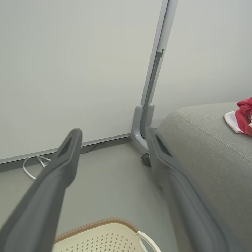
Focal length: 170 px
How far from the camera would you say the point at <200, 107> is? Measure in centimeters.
Approximately 62.5 cm.

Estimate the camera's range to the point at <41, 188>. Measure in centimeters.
Approximately 6.5 cm.

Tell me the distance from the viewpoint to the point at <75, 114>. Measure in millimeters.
Approximately 686 mm.

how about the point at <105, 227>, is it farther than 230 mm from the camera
Yes.

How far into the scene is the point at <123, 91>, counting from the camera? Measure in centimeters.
Approximately 74.7 cm.

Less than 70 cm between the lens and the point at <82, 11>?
Yes.

